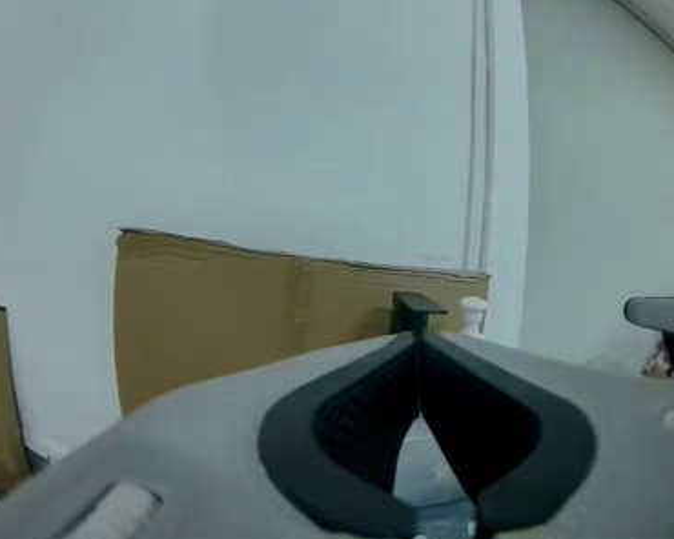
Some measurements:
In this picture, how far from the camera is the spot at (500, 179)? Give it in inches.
Depth: 16.4 inches.
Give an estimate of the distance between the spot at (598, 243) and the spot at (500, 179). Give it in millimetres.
Just about 640 millimetres.
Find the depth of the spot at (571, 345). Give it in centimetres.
Maybe 69.6 centimetres.
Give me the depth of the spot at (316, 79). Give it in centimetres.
I'd say 42.4 centimetres.
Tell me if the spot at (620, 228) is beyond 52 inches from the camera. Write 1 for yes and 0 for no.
0
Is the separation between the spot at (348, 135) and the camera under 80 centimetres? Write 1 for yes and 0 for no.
1
